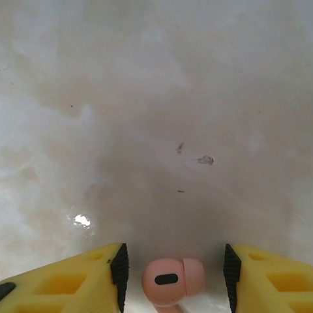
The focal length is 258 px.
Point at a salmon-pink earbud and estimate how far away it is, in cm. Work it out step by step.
Pixel: (170, 282)
Edge pixels: (142, 285), (204, 285)
Size in the image = 204 - 142 = 62 px
Physical size: about 2.1 cm
Depth = focal length * physical size / size in the image = 258 * 2.1 / 62 = 8.7 cm
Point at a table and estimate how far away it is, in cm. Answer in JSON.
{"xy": [175, 98], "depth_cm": 8.5}
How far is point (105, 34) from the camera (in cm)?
8.3
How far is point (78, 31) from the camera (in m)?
0.08
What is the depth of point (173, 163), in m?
0.09
